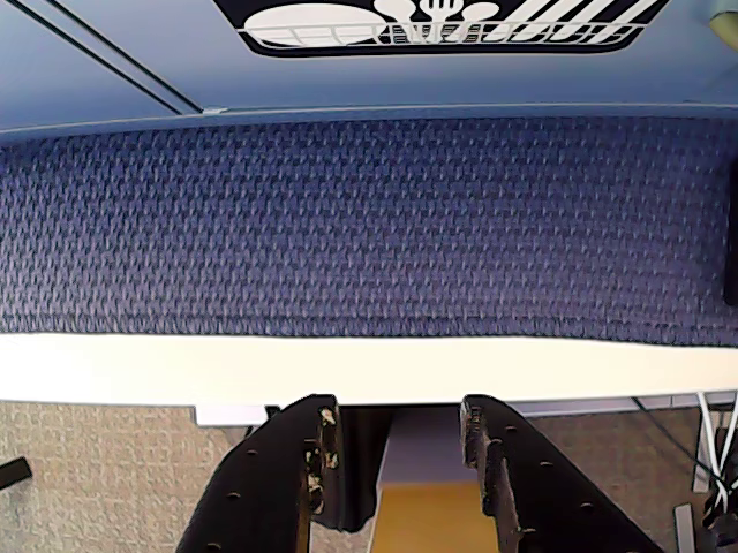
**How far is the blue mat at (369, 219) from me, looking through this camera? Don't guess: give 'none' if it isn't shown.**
26.8 cm

